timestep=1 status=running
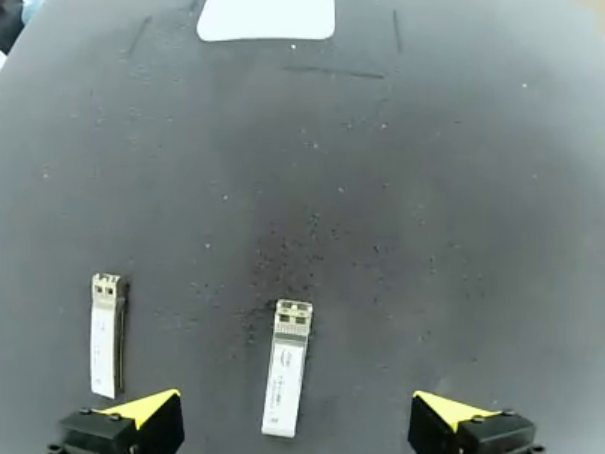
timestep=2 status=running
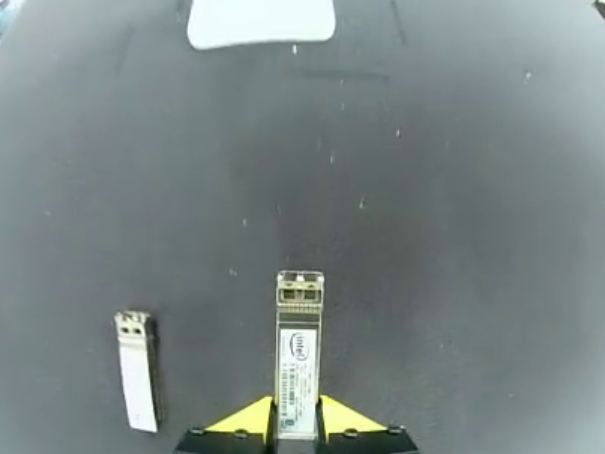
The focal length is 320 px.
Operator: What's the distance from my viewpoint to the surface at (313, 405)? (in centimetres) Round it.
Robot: Close to 10 cm.
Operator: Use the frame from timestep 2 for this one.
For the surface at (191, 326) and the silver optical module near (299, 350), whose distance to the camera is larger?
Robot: The more distant is the surface at (191, 326).
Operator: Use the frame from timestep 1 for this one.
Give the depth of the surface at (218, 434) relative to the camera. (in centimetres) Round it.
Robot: 11 cm or so.
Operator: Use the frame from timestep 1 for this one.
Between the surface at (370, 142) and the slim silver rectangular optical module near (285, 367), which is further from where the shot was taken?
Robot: I think the surface at (370, 142).
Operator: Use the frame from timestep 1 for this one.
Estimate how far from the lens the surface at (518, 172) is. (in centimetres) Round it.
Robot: Maybe 15 cm.
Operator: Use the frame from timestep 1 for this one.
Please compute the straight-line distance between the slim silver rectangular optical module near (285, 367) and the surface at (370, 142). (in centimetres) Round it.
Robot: About 11 cm.
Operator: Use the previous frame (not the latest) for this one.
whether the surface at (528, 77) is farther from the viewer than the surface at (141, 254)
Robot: yes
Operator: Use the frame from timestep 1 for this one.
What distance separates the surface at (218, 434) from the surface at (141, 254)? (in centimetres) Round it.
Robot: Close to 9 cm.
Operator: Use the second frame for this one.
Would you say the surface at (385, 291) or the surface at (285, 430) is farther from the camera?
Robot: The surface at (385, 291) is deeper.
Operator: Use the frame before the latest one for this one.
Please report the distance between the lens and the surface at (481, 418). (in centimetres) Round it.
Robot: Looks like 6 cm.
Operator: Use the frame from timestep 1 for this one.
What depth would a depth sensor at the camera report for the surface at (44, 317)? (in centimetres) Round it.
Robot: About 12 cm from the camera.
